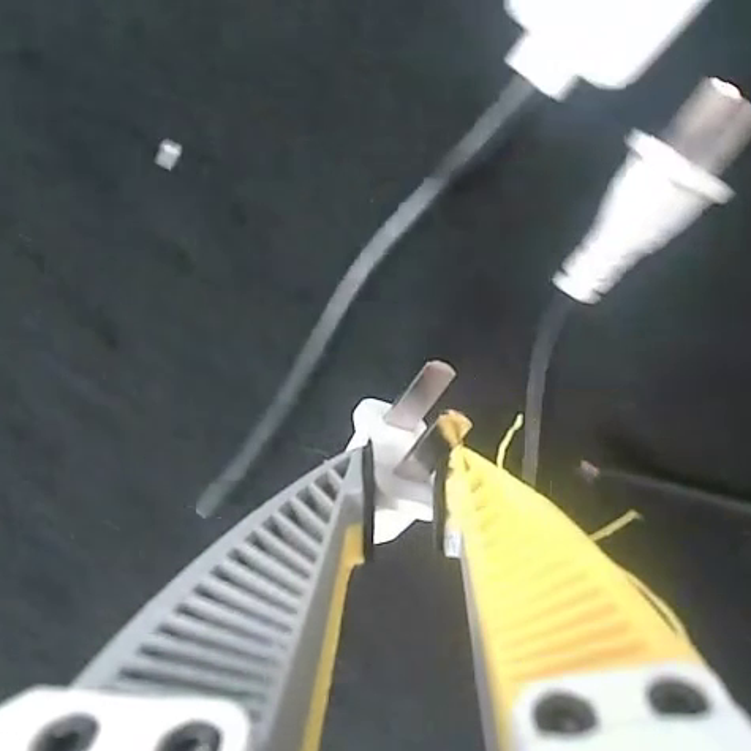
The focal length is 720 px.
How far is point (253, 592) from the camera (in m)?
0.09
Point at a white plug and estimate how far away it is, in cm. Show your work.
Pixel: (666, 182)
Edges: (628, 159), (682, 229)
Apparent size = √((682 - 628)² + (229 - 159)²) = 88 px
Physical size ≈ 1.8 cm
Depth = focal length × physical size / apparent size = 720 × 1.8 / 88 = 14.7 cm
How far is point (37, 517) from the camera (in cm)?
18.2
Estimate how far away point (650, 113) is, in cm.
14.8
